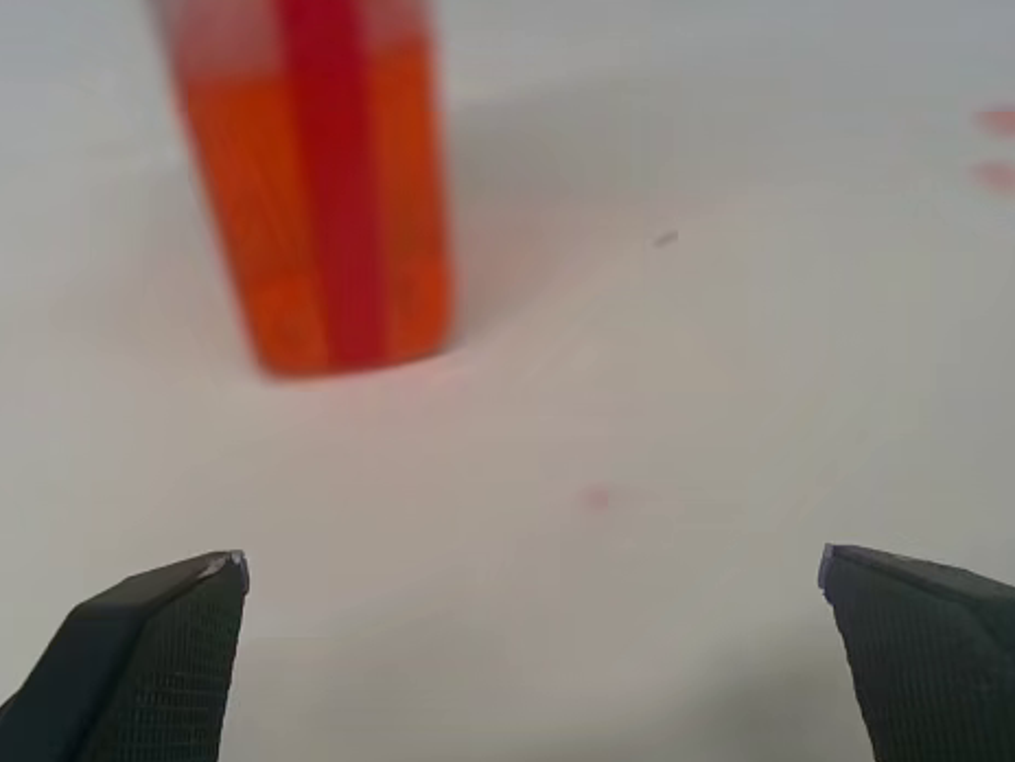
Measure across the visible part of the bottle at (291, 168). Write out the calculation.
Physical size ≈ 4.3 cm
Endpoints: (203, 176), (440, 156)
Size in the image = √((440 − 203)² + (176 − 156)²) = 238 px
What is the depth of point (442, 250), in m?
0.178
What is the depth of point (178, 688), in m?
0.080
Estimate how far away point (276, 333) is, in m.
0.181
